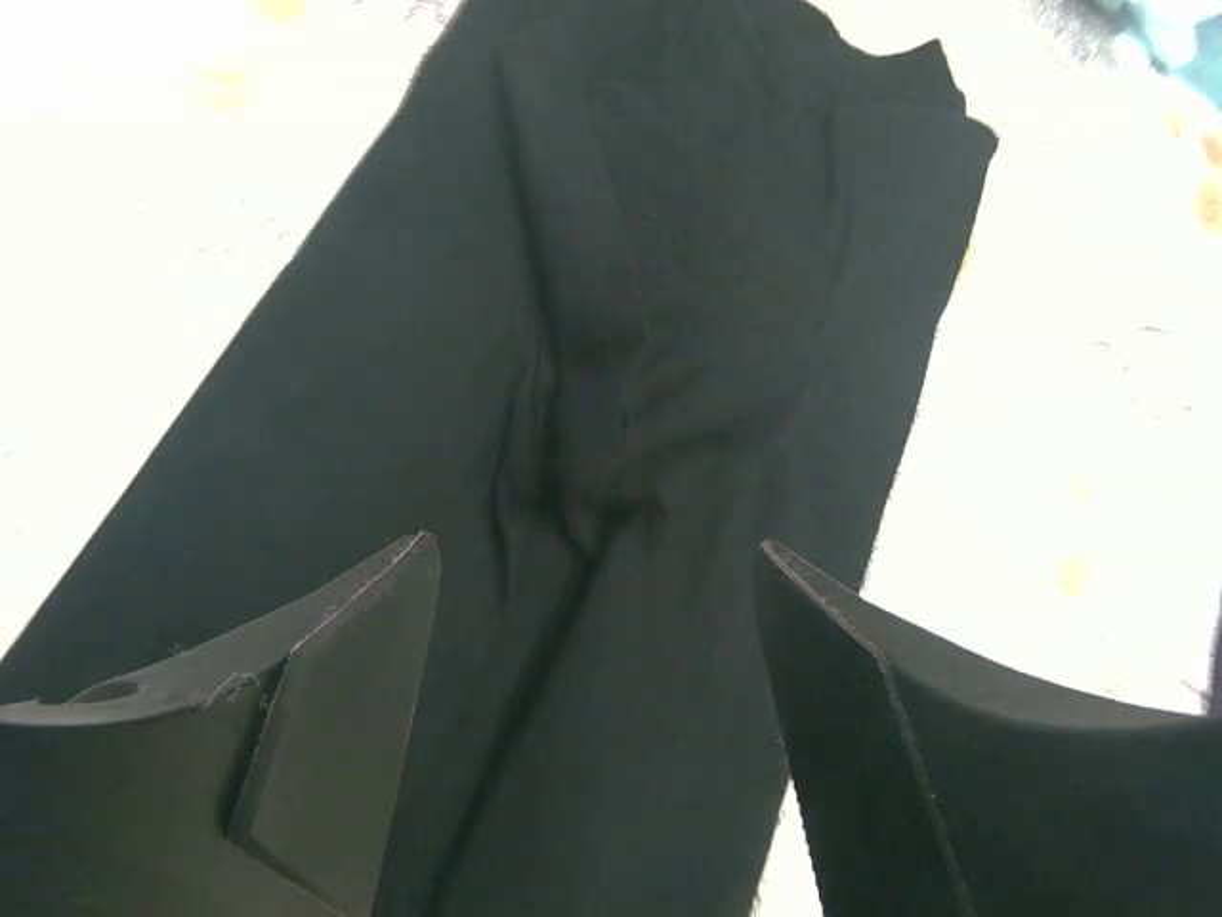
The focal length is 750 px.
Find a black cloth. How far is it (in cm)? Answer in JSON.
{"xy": [600, 333], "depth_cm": 27.1}
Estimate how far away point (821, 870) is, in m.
0.105
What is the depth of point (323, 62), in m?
0.257
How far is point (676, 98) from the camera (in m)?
0.310
